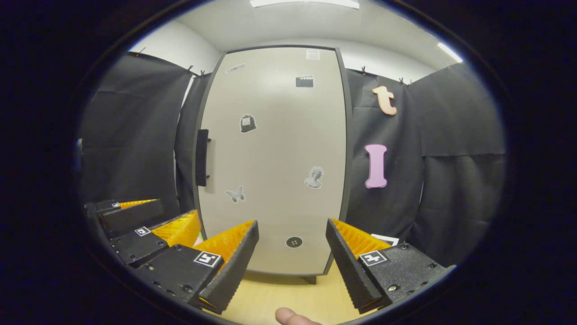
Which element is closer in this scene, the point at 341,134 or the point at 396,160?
the point at 341,134

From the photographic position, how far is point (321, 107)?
304 millimetres

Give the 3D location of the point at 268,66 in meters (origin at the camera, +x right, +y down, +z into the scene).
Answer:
(-0.059, -0.316, 0.309)

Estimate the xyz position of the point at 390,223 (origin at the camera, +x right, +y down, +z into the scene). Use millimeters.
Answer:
(639, 414, 676)

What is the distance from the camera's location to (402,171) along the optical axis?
0.698 m

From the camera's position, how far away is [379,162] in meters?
0.726

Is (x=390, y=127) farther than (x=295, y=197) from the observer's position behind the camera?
Yes

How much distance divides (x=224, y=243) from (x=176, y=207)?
1.072 metres

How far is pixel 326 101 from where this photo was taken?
302 millimetres

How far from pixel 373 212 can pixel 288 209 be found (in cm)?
65.0

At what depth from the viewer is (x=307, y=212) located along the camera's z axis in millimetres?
313

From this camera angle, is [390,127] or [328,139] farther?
[390,127]

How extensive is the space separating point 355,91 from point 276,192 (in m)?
0.887

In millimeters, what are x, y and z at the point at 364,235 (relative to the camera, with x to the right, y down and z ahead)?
(67, 71, 104)

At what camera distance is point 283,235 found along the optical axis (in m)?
0.317

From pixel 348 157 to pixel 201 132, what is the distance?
0.345 m

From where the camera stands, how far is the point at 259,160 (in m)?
0.315

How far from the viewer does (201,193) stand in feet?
1.051

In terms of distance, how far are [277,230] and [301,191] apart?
12.7cm

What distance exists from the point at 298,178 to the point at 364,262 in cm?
25.6

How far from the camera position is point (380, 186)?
71.2cm
